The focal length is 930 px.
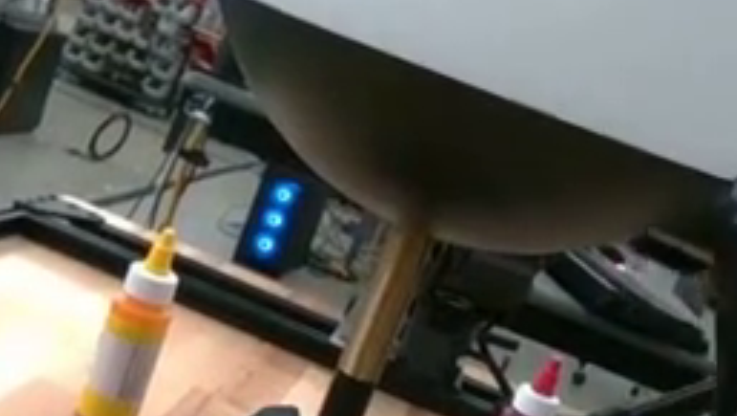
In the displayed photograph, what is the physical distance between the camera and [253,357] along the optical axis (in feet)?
2.51

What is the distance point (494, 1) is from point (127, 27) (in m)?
4.69

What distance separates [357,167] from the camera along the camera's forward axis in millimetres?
296

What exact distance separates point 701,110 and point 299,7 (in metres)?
0.12

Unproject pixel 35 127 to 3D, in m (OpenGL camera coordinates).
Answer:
(-1.547, 0.367, -4.382)

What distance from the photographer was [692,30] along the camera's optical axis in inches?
10.03

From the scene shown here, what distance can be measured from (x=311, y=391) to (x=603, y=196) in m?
0.51

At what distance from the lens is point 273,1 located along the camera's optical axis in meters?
0.28

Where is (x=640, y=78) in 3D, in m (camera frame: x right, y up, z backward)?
(0.074, 0.035, -0.255)

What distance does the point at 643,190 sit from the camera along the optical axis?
27.0 cm

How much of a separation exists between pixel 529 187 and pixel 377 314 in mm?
89

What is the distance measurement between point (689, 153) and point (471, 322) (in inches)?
22.27

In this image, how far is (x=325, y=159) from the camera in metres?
0.30

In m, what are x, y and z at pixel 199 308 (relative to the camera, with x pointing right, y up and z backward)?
(-0.154, -0.093, -0.846)

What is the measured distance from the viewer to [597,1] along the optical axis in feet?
0.83

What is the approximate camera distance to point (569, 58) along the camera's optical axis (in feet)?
0.83

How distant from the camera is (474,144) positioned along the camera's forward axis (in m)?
0.27

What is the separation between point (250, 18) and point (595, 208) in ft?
0.39
